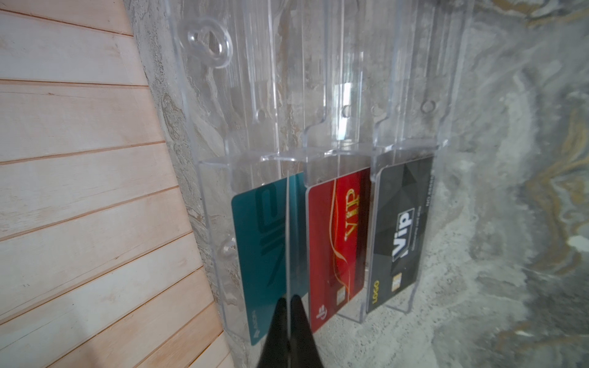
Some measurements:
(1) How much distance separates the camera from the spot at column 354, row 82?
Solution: 13.9 cm
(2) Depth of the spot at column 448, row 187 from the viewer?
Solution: 12.7 cm
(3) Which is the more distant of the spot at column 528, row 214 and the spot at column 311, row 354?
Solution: the spot at column 528, row 214
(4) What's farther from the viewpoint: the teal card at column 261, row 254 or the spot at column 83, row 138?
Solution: the spot at column 83, row 138
